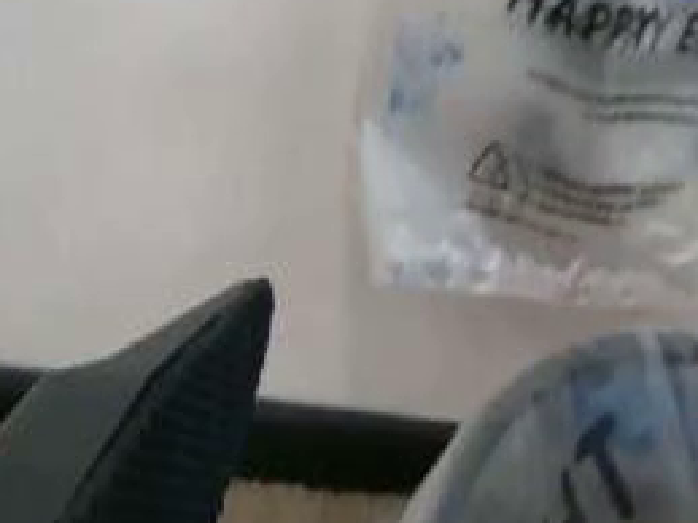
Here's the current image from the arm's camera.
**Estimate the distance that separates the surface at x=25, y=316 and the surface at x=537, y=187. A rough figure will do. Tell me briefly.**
30cm or so.

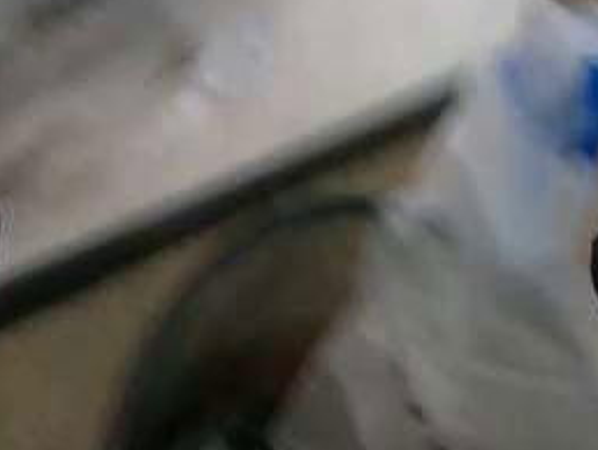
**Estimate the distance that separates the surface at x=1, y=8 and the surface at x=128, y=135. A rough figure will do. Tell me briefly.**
13cm or so.

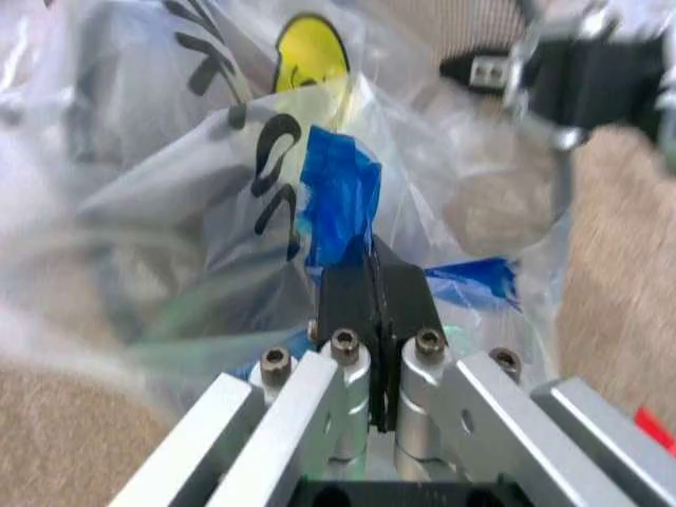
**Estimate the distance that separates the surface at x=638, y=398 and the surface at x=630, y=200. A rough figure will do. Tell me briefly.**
22cm or so.

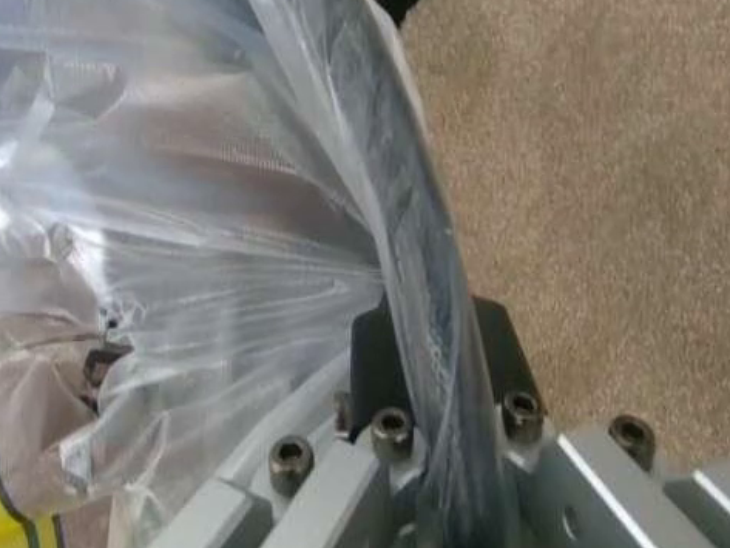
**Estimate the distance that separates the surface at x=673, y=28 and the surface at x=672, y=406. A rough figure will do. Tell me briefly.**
22cm or so.

